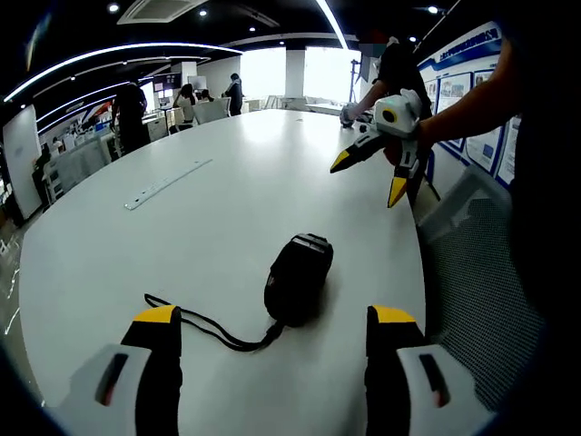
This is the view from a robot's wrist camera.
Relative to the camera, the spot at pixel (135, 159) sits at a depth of 24.3 in.
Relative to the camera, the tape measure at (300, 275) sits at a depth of 6.1 in.
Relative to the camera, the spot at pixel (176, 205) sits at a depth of 13.7 in.
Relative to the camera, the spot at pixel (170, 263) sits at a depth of 9.3 in.
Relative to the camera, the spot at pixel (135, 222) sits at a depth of 11.9 in.
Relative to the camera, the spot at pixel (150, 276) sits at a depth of 8.4 in.
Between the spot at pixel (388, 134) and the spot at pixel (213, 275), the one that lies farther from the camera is the spot at pixel (388, 134).
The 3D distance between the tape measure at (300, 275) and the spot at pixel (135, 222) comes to 13.6 in.
